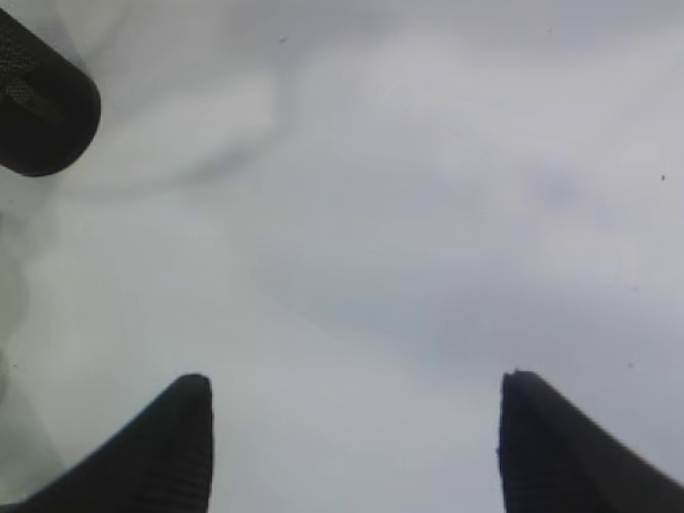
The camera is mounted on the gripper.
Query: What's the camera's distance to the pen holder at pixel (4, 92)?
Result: about 37.0 cm
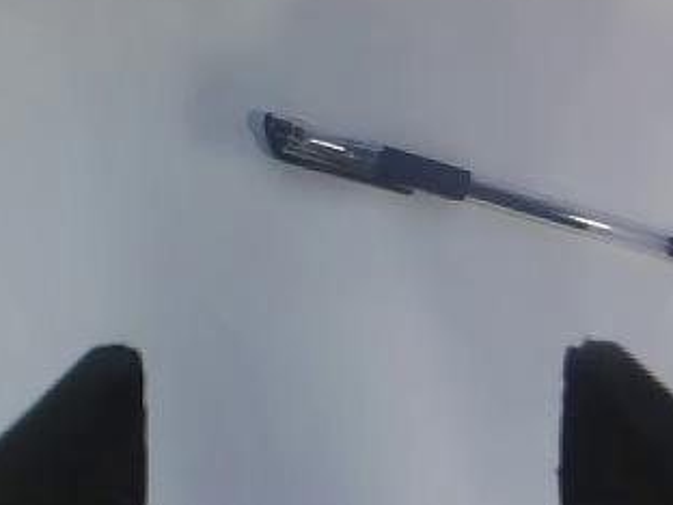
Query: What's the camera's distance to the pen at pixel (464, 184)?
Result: about 33.4 cm
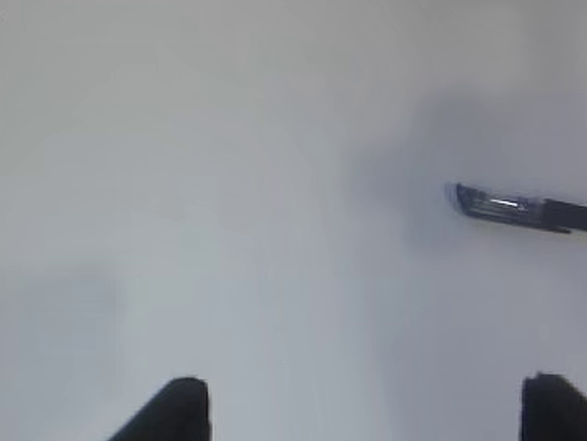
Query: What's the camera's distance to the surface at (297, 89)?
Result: about 34.5 cm
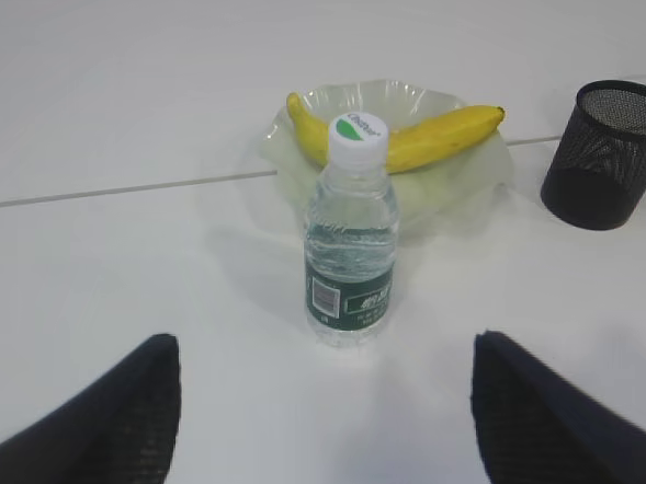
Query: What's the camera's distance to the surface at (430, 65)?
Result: about 66.5 cm
